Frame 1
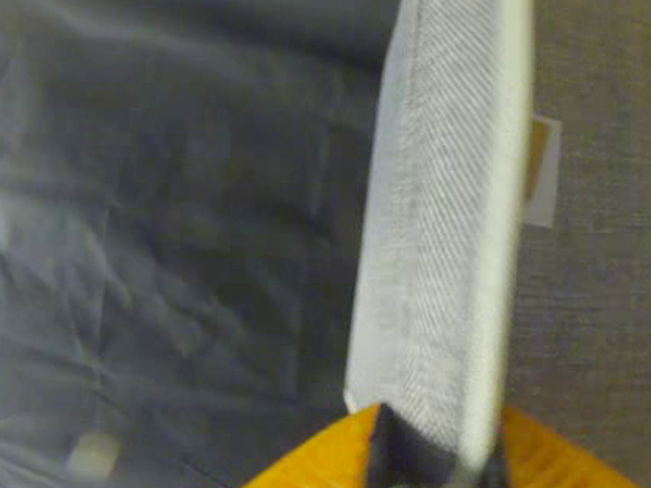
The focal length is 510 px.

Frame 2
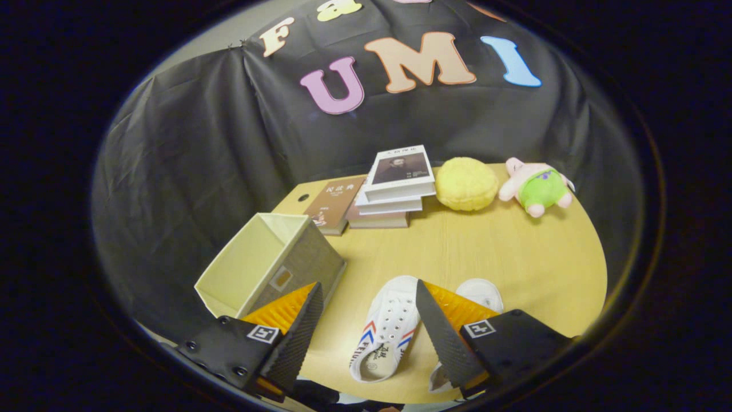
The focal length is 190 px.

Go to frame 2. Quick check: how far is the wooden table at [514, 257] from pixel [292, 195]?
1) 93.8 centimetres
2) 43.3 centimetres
1) 93.8 centimetres
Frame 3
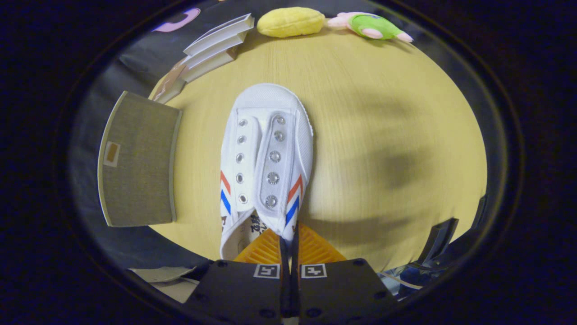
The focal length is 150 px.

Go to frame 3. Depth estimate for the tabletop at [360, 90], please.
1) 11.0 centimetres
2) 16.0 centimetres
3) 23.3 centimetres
2) 16.0 centimetres
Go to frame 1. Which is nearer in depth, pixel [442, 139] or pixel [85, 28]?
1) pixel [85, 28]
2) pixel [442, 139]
2) pixel [442, 139]
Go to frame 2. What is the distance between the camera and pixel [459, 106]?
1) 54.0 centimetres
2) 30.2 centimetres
1) 54.0 centimetres
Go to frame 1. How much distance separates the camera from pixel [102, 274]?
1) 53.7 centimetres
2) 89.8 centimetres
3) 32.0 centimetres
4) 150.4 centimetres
2) 89.8 centimetres
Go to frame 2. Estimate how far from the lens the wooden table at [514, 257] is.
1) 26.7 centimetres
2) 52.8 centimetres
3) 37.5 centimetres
1) 26.7 centimetres
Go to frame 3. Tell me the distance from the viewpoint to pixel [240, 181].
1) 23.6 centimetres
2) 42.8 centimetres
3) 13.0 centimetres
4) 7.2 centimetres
3) 13.0 centimetres
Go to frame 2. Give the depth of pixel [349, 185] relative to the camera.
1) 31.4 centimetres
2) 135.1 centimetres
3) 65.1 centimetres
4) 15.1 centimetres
3) 65.1 centimetres
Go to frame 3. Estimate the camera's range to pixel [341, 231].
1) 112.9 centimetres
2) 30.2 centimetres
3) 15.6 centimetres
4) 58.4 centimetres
3) 15.6 centimetres
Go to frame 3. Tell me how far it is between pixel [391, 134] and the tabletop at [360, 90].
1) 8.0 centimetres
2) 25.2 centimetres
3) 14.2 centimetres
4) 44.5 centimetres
1) 8.0 centimetres
